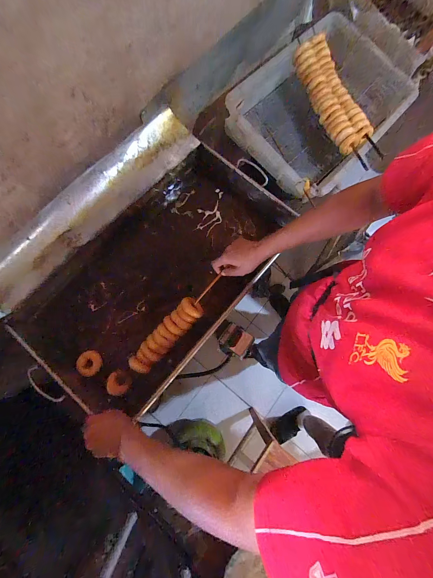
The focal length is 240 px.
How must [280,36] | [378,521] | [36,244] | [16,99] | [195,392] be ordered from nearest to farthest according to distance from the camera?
[378,521] → [16,99] → [36,244] → [280,36] → [195,392]

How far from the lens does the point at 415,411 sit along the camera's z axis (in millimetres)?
193

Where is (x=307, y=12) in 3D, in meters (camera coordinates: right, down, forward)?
(0.371, -1.130, 0.990)

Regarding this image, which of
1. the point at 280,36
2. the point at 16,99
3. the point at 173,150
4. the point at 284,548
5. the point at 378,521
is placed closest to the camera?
the point at 378,521

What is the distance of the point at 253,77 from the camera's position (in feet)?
2.739

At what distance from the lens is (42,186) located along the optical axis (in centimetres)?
62.1

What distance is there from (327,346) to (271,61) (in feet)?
3.304

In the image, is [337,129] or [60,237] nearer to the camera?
[60,237]

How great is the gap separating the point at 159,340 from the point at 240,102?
0.874 m

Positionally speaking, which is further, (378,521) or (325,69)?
(325,69)

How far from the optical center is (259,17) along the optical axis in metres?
0.854

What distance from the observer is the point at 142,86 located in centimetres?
68.0

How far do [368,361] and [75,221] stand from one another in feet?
2.639

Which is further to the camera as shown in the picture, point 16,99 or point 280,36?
point 280,36

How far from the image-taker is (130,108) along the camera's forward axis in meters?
0.696

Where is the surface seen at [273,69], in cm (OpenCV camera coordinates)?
(20.1, -77.4, 85.2)

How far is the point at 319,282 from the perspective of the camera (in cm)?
53.9

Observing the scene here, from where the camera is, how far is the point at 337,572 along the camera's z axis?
19.5cm

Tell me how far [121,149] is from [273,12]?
79.2cm

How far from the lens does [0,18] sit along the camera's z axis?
1.267 ft

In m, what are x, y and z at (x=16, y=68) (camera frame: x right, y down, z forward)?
(-0.370, -0.408, 0.447)

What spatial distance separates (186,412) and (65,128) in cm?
133.2

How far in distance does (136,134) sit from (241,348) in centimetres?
78.9
